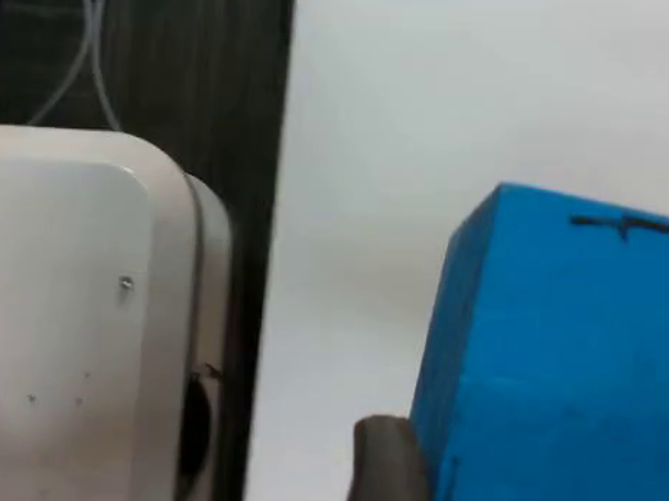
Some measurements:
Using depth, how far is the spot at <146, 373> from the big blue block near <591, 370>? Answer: 48.4 centimetres
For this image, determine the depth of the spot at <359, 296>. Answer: 32.7 centimetres
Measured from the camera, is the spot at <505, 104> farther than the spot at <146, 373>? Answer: No
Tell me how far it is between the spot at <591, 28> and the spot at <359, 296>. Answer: 13.0 centimetres
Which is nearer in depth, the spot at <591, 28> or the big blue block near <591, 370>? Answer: The big blue block near <591, 370>
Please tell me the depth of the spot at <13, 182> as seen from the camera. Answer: 56.4 centimetres
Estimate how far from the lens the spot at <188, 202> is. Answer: 57.4 centimetres
